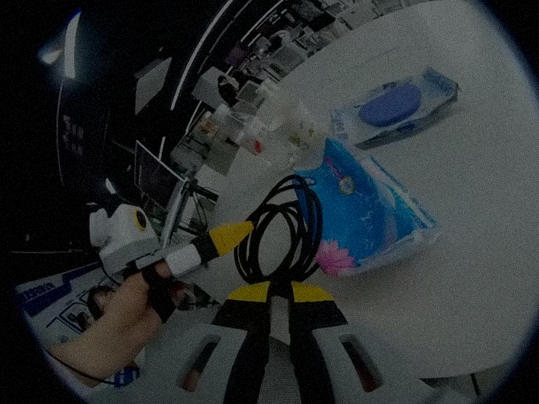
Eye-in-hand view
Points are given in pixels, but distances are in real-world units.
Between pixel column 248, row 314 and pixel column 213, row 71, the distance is 6.01m.
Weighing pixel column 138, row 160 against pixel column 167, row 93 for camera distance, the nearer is pixel column 138, row 160.
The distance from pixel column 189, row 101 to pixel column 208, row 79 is 0.86m.
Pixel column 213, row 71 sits 4.02m from the camera.
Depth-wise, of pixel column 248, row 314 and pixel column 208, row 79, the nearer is pixel column 248, row 314.
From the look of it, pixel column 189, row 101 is 4.17m from the camera.
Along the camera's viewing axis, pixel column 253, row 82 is 2.26m out.
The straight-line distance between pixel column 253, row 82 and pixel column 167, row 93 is 2.78m.
